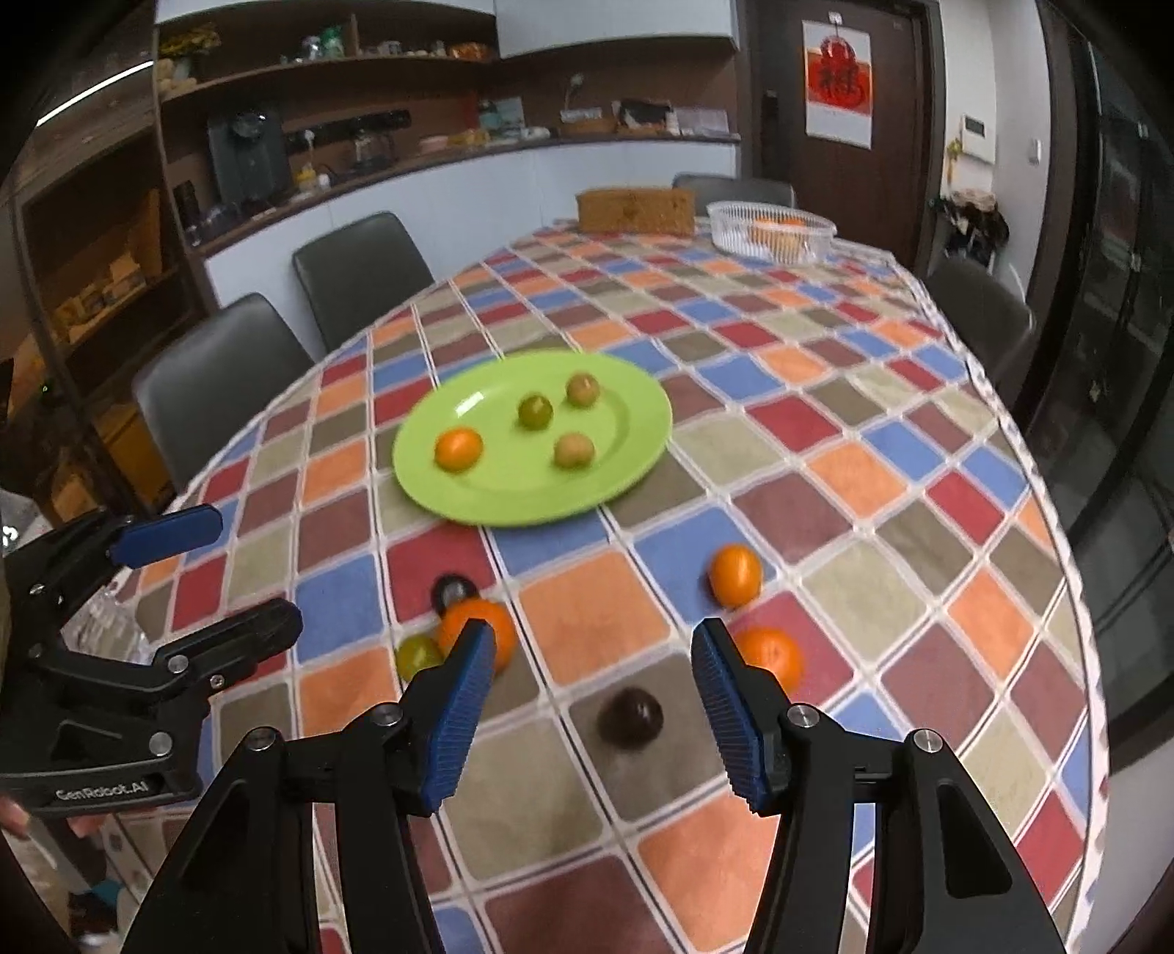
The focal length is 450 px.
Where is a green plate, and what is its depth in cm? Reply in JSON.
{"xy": [515, 485], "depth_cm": 31.6}
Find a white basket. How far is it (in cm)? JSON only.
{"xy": [752, 230], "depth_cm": 67.3}
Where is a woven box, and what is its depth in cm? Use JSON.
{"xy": [605, 210], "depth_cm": 83.4}
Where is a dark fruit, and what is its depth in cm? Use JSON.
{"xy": [633, 717], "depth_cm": 18.4}
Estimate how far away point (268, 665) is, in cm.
22.6
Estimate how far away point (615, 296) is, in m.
0.575
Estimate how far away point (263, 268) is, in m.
0.745
